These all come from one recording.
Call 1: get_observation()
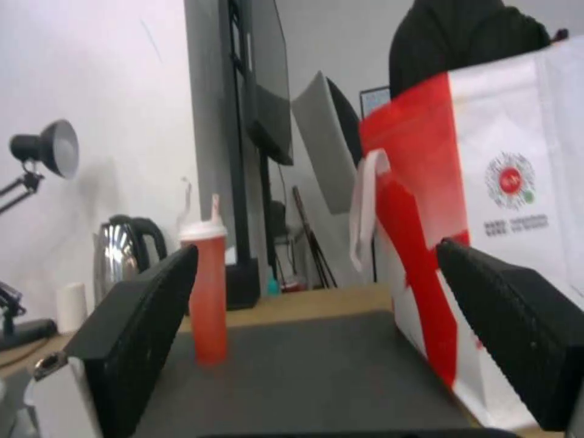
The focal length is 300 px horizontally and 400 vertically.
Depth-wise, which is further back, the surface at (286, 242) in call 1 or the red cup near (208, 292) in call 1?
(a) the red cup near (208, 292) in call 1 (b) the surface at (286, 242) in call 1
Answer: (b) the surface at (286, 242) in call 1
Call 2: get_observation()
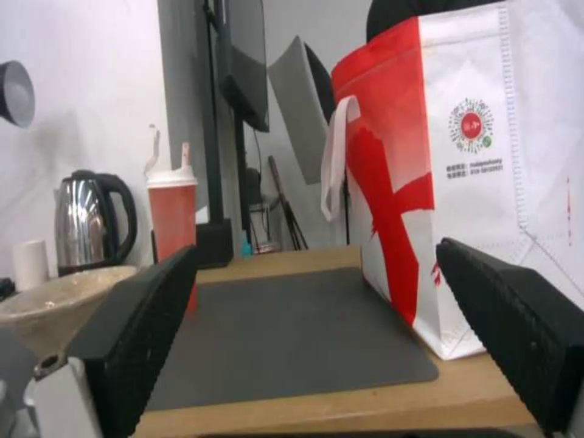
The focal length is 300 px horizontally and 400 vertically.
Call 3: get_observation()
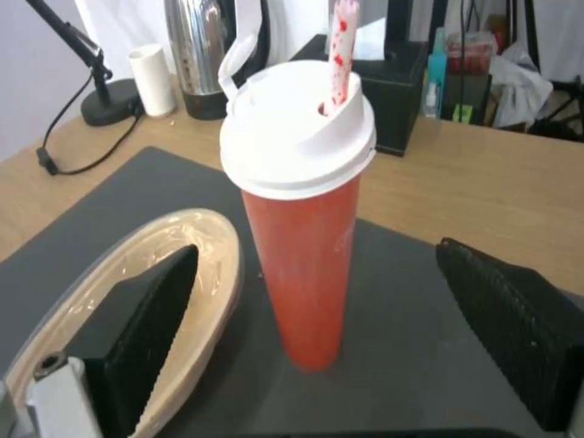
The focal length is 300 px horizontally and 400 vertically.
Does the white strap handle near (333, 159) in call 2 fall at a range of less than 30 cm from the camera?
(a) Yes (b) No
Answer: (b) No
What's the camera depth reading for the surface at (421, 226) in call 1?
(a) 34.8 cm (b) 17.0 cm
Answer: (a) 34.8 cm
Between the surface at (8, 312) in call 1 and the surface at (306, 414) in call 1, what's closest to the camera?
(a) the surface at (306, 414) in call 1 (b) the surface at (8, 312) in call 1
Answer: (a) the surface at (306, 414) in call 1
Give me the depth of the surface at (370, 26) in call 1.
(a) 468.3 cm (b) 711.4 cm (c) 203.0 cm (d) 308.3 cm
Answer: (d) 308.3 cm
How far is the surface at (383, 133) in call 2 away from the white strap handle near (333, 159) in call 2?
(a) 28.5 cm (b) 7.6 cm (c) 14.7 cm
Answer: (b) 7.6 cm
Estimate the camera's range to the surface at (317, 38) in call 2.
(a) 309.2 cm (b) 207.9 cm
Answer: (a) 309.2 cm
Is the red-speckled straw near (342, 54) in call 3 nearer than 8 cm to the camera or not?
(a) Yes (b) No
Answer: (b) No
